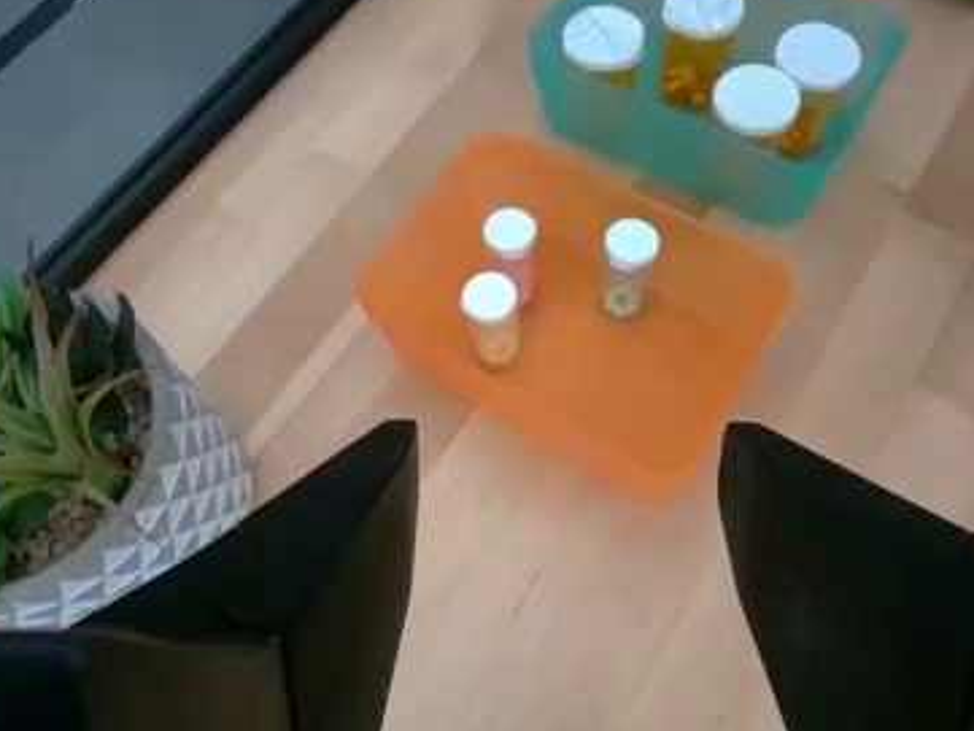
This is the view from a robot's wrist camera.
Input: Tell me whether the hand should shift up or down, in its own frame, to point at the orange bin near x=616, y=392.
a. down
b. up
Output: a. down
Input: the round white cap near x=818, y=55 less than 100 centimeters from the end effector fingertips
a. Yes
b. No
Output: a. Yes
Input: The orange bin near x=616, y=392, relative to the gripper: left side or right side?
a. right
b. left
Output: a. right
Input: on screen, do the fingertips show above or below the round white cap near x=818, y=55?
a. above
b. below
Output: b. below
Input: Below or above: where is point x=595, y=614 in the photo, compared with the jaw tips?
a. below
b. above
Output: a. below
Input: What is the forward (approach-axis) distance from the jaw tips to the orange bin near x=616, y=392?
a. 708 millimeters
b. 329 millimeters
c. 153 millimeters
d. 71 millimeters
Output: b. 329 millimeters
